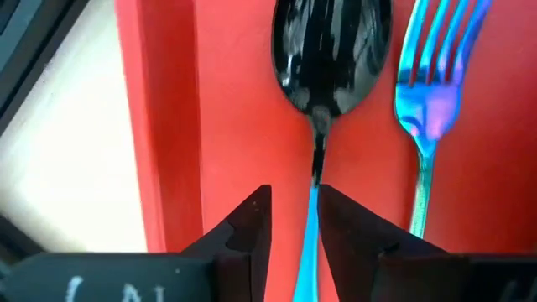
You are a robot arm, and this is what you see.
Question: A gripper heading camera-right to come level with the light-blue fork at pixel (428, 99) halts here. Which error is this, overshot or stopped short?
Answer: stopped short

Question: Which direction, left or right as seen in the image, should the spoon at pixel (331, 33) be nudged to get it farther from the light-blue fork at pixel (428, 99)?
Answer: left

